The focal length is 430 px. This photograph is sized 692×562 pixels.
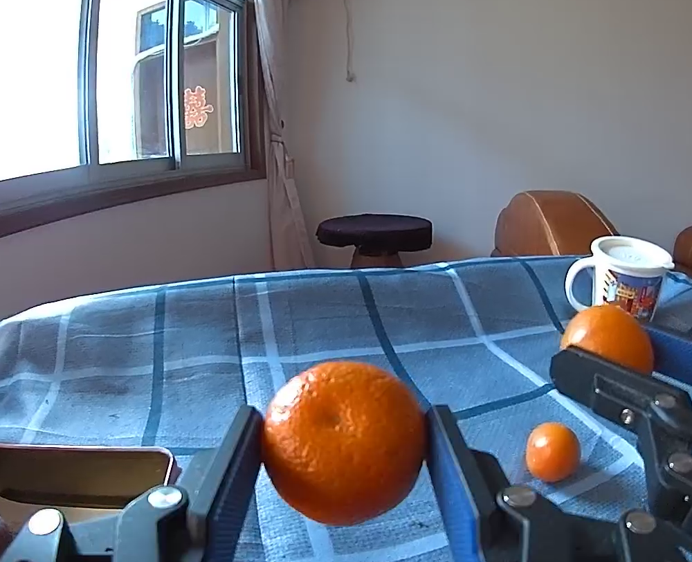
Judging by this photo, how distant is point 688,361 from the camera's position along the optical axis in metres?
0.120

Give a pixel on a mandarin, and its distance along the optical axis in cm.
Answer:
[343,440], 9.8 cm

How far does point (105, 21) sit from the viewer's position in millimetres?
1198

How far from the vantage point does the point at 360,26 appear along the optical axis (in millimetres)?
2279

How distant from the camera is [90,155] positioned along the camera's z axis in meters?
1.223

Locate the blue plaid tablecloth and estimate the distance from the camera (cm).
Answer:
(188,346), 35.6 cm

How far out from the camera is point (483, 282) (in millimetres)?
458

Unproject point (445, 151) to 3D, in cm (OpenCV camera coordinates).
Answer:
(58.9, -77.2, 237.8)

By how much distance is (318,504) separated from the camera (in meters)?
0.095

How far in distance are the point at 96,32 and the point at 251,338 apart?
1.452 meters

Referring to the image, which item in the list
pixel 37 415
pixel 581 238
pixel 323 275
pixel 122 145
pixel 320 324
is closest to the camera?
pixel 37 415

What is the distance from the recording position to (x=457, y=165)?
7.825ft

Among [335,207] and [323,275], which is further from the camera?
[335,207]

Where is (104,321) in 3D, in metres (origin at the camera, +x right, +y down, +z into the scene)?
(-0.235, 0.036, 0.364)

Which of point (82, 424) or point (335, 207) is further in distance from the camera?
point (335, 207)

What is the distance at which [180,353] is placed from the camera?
0.349 metres

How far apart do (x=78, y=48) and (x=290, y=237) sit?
5.236 ft

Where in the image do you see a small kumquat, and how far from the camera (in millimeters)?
(553, 451), 208 millimeters

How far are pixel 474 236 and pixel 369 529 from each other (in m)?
2.438

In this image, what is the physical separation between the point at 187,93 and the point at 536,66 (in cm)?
193.2
